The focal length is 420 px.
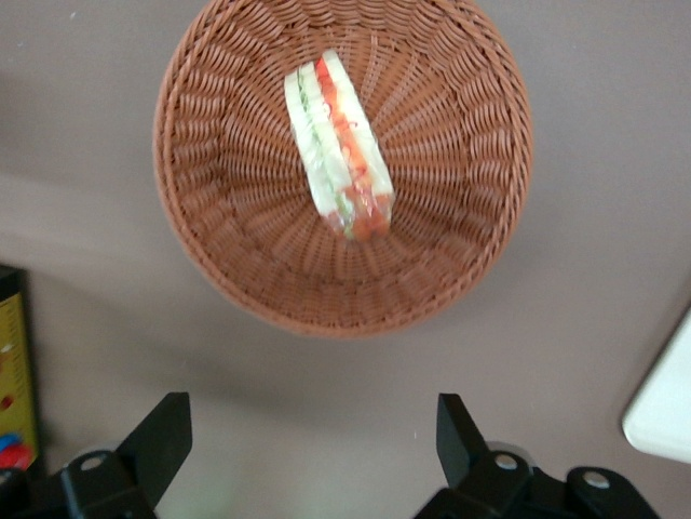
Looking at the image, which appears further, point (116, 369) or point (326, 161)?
point (116, 369)

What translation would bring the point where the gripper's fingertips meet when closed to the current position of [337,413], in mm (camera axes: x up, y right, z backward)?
(-116, 0, -312)

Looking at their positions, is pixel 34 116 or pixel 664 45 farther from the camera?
pixel 34 116

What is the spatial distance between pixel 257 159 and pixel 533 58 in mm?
242

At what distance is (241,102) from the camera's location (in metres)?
0.353

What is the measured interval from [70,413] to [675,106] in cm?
69.8

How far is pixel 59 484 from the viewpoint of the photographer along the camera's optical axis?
0.324 feet

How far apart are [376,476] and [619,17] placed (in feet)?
1.681

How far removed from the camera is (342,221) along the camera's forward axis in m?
0.260

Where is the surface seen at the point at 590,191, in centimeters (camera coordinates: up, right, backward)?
(6.5, 21.4, -36.8)

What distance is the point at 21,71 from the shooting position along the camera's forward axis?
36.8 centimetres

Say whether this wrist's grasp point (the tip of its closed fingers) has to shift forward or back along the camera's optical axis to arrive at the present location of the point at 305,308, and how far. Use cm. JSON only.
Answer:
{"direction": "forward", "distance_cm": 22.2}

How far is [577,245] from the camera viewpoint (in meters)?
0.386

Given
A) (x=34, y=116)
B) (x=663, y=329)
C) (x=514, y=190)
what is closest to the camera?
(x=514, y=190)

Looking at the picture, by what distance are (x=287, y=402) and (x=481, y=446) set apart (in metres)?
0.391

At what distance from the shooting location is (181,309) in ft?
1.450

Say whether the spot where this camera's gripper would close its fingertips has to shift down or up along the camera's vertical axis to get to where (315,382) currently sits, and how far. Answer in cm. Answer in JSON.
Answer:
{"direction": "down", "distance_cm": 7.7}

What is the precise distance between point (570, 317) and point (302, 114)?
1.046 feet

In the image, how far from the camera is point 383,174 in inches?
10.30

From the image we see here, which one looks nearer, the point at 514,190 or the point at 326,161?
the point at 326,161

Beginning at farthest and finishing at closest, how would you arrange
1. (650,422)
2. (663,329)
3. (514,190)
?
1. (650,422)
2. (663,329)
3. (514,190)

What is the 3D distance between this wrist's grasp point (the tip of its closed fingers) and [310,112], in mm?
213

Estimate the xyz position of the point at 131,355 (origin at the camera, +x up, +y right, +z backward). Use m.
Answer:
(-0.101, -0.244, -0.468)

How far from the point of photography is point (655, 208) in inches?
14.54

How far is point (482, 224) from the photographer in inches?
13.72

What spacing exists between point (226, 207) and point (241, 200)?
0.052 feet

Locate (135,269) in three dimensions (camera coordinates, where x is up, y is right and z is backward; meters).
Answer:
(-0.005, -0.219, -0.429)
